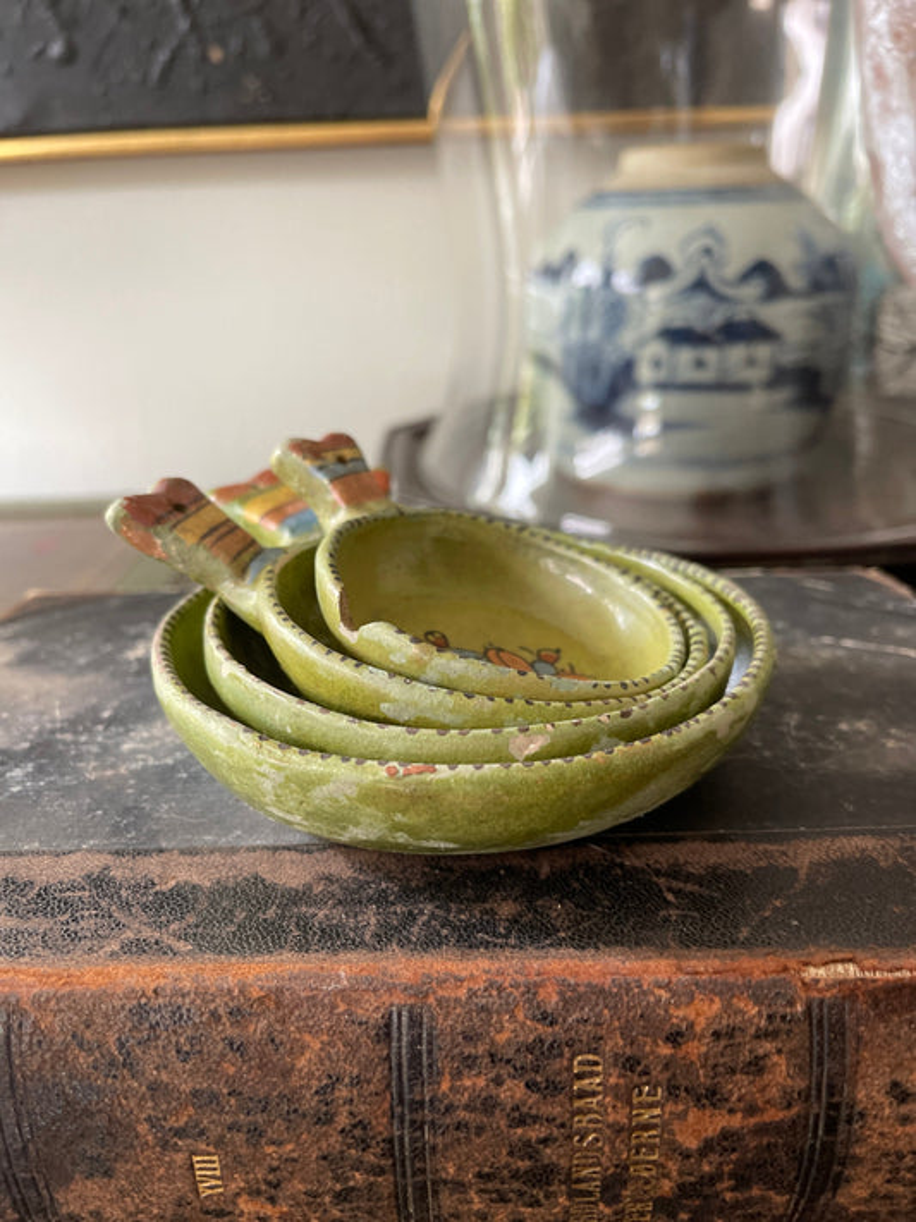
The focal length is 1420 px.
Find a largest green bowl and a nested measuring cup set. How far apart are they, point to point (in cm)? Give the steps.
Largest green bowl: pixel (452, 788), depth ≈ 22.4 cm
Nested measuring cup set: pixel (437, 660), depth ≈ 24.0 cm
Gap in the image plane ≈ 2.0 cm
Depth gap = 24.0 − 22.4 = 1.6 cm
Total distance = √(gap in the image plane² + depth gap²) = √(2.0² + 1.6²) = 2.6 cm
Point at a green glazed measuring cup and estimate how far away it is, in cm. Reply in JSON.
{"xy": [303, 624], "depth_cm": 26.3}
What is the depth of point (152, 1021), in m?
0.231
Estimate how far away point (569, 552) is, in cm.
29.6
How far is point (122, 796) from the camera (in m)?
0.273
